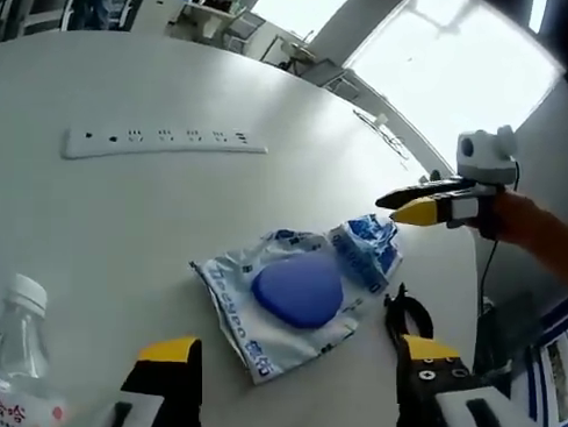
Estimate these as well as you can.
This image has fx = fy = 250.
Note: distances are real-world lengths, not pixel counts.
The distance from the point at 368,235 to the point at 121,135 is 38.1 centimeters.
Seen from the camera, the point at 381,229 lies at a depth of 40.1 centimeters.
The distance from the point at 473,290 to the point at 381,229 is 53.8 centimeters.
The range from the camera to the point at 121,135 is 23.6 centimeters.
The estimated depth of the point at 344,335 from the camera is 21.0 centimeters.
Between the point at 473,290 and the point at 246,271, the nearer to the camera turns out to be the point at 246,271.
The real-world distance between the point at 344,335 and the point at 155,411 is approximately 19.8 centimeters.
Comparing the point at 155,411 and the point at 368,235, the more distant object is the point at 368,235.
